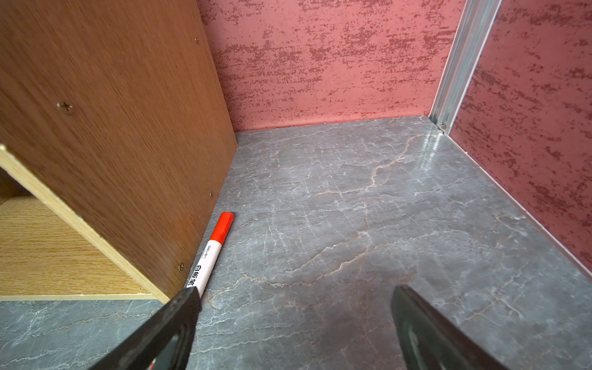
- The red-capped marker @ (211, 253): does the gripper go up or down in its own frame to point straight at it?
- Down
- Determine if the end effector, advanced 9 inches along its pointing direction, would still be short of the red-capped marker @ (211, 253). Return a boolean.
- False
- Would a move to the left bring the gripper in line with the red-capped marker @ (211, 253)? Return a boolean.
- True
